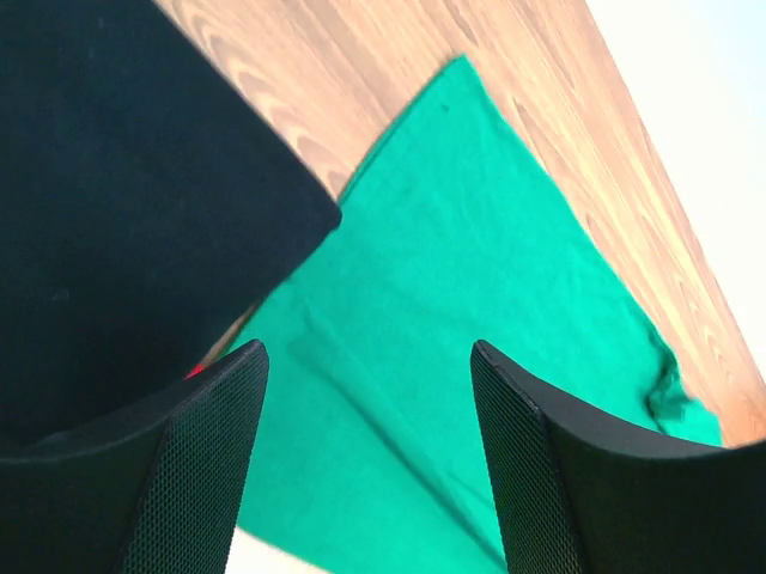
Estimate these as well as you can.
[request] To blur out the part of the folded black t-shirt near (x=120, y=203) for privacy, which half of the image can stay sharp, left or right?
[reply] right
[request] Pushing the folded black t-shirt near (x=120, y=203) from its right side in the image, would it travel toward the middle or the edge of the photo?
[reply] the edge
